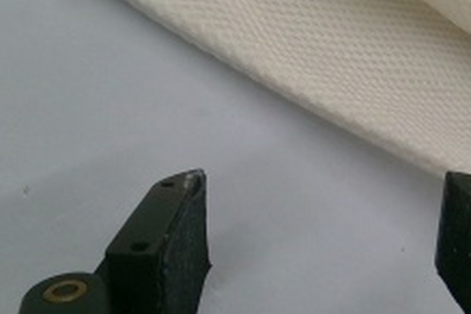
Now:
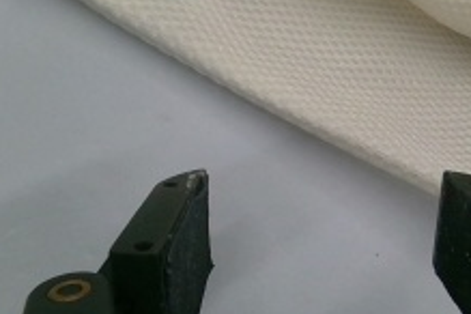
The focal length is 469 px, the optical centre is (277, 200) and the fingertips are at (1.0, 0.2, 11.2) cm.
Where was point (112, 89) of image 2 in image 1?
[151, 85]
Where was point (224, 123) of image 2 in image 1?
[255, 119]
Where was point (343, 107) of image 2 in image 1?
[374, 104]
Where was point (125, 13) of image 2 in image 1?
[167, 12]
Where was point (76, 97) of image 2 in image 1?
[115, 93]
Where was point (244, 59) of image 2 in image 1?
[278, 56]
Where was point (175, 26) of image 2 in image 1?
[214, 25]
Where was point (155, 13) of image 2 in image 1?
[195, 13]
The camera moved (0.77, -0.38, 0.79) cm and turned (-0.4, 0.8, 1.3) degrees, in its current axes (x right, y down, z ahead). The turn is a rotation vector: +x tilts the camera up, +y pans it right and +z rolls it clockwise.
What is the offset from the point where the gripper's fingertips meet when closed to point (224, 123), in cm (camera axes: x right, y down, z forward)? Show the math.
Match in image 1: (255, 119)
Lens distortion: small
With the camera's turn undone = (255, 119) rotated by (0.4, -0.8, -1.3) degrees = (247, 116)
Disparity in x = 247 − 224 = 23 px
Pixels from centre = 247 − 277 = -30 px
Depth = (focal length × move right − pixels from centre × move ahead) / disparity = (469 × 0.77 − (-30) × 0.79) / 23 = (361.13 − (-23.7)) / 23 = 384.83 / 23 = 16.7 cm
Right of the camera = (x − centre x) × depth / focal length = (224 − 277) × 16.7 / 469 = -1.9 cm
Down from the camera = (y − centre y) × depth / focal length = (123 − 200) × 16.7 / 469 = -2.7 cm
From the fingertips = (right, down, depth) − fingertips = (-1.9, -2.7, 16.7) − (1.0, 0.2, 11.2) = (-2.9, -2.9, 5.5) cm
Is that point where the fingertips would close? no
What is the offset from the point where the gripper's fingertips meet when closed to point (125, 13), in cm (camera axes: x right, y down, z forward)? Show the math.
Match in image 1: (167, 12)
Lens distortion: small
With the camera's turn undone = (167, 12) rotated by (0.4, -0.8, -1.3) degrees = (155, 10)
Disparity in x = 155 − 125 = 30 px
Pixels from centre = 155 − 277 = -122 px
Depth = (focal length × move right − pixels from centre × move ahead) / disparity = (469 × 0.77 − (-122) × 0.79) / 30 = (361.13 − (-96.38)) / 30 = 457.51 / 30 = 15.3 cm
Right of the camera = (x − centre x) × depth / focal length = (125 − 277) × 15.3 / 469 = -5.0 cm
Down from the camera = (y − centre y) × depth / focal length = (13 − 200) × 15.3 / 469 = -6.1 cm
From the fingertips = (right, down, depth) − fingertips = (-5.0, -6.1, 15.3) − (1.0, 0.2, 11.2) = (-6.0, -6.3, 4.1) cm
Is that point where the fingertips would close? no
